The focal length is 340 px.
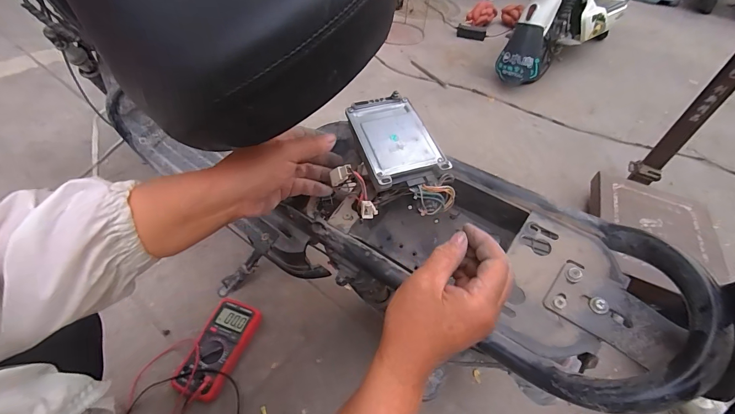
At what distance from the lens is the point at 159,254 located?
0.997ft

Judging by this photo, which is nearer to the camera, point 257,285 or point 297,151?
point 297,151

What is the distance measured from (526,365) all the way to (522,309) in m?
0.05

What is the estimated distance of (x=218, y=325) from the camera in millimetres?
705

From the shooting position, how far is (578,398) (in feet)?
0.85

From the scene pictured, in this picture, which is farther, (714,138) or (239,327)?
(714,138)

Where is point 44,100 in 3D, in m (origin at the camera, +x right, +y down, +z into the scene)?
(-1.260, -0.415, 1.328)

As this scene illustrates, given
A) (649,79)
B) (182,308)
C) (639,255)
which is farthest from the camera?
(649,79)

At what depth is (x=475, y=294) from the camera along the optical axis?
0.25m

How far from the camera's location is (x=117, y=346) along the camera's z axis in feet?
2.32

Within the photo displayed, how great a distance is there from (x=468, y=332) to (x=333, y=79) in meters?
0.20

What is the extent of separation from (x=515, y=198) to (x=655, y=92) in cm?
203.7

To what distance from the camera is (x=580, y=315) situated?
0.966ft

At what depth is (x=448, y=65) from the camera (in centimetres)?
181.1

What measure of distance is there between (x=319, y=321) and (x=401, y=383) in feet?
1.83

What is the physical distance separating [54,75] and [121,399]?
1.52 metres

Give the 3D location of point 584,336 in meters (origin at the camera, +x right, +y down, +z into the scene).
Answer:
(0.183, 0.109, 0.287)

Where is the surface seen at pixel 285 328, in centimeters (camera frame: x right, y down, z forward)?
(-18.5, 27.2, 76.3)

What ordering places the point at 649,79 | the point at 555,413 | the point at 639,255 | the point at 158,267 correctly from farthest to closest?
the point at 649,79
the point at 158,267
the point at 555,413
the point at 639,255

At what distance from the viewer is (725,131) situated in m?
1.43

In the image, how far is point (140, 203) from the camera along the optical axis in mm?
284

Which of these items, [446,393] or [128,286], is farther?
[446,393]

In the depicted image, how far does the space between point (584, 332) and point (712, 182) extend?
4.982 ft
